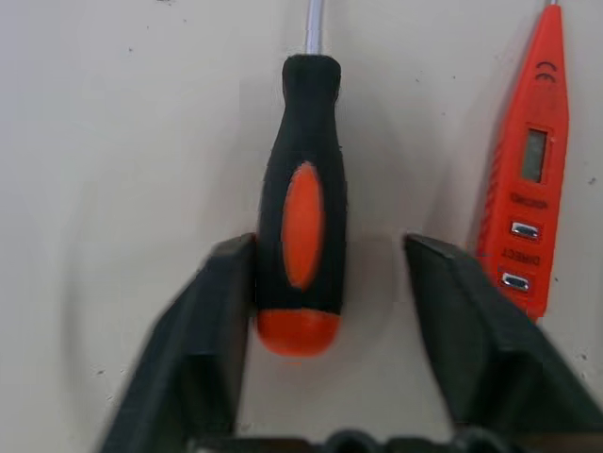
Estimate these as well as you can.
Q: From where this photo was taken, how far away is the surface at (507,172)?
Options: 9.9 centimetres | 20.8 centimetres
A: 9.9 centimetres
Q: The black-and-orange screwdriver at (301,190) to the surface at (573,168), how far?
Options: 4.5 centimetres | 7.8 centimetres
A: 7.8 centimetres
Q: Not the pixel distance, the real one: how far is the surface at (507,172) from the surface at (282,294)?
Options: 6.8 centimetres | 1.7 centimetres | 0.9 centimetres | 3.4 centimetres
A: 6.8 centimetres
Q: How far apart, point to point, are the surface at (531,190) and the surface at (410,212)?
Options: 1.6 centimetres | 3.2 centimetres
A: 3.2 centimetres
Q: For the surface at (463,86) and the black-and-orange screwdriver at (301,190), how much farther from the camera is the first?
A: 2.0 centimetres.
